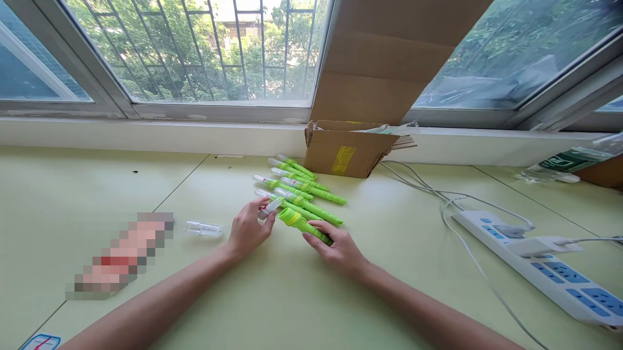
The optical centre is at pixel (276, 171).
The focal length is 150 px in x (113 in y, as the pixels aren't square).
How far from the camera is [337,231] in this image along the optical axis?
0.846 ft

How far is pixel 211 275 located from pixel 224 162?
16.93 inches

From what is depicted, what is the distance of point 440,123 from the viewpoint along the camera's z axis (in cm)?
50.9

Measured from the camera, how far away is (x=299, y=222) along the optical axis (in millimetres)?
270

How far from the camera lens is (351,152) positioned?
1.406 ft

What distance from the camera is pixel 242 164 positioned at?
0.561m

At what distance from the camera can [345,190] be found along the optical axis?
0.514 m

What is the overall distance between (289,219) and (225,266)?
5.57 inches

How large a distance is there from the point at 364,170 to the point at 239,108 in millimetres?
491

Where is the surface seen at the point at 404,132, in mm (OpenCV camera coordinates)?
(348, -142, 414)

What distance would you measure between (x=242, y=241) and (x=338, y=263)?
0.161 metres

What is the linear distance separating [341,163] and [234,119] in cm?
41.8

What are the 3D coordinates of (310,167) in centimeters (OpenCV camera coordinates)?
(10.8, -1.9, 48.8)

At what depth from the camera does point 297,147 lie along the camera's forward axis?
1.889 feet

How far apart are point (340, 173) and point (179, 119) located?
62.7 centimetres

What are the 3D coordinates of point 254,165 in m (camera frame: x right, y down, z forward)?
(-0.084, -0.033, 0.567)

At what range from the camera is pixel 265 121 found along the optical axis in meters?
0.548

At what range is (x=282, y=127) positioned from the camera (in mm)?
550
